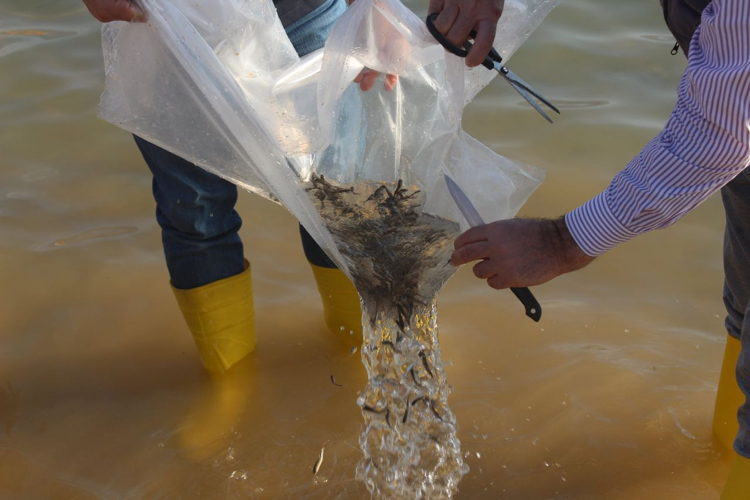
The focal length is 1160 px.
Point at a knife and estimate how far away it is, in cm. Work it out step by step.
Pixel: (478, 221)
Edge pixels: (443, 174), (539, 318)
Size in pixels = √((539 − 443)² + (318 − 174)²) = 173 px
True size ≈ 22.0 cm
Depth = focal length × true size / size in pixels = 1160 × 22.0 / 173 = 147.5 cm
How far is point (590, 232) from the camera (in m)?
1.325
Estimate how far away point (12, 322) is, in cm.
190.3
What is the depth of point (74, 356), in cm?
184.5
